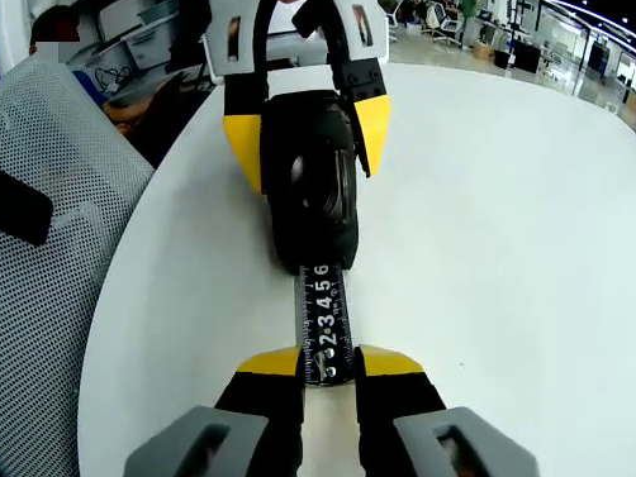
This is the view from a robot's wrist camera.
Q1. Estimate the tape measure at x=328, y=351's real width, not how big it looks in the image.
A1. My estimate is 2.3 cm.

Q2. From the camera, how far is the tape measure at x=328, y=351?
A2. 11.5 cm from the camera.

